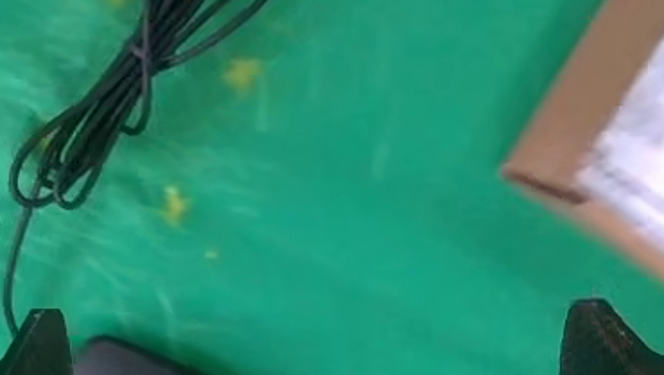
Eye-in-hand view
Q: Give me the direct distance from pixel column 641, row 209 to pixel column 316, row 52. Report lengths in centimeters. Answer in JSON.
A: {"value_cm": 17.9}
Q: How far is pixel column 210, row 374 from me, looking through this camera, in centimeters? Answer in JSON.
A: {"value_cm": 33.8}
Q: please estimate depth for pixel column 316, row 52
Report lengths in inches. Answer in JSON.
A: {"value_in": 12.7}
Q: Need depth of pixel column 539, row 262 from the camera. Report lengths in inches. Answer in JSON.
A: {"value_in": 15.5}
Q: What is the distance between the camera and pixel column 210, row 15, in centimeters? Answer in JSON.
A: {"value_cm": 30.1}
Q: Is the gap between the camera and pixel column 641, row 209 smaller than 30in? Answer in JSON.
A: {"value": true}
